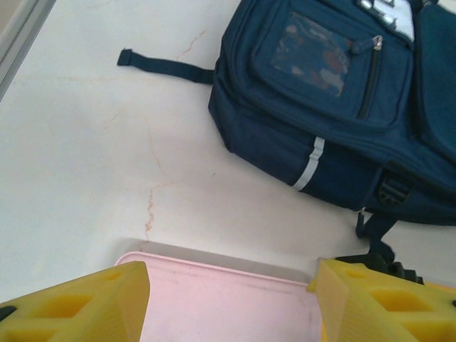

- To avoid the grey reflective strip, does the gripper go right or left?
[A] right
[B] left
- B
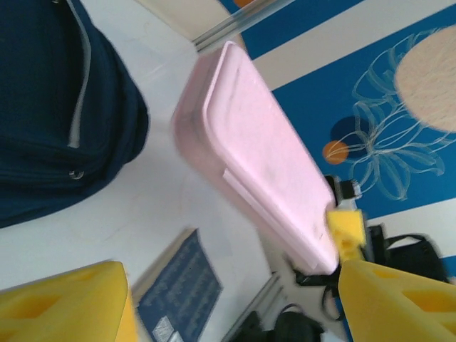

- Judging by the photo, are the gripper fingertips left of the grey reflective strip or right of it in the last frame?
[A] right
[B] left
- A
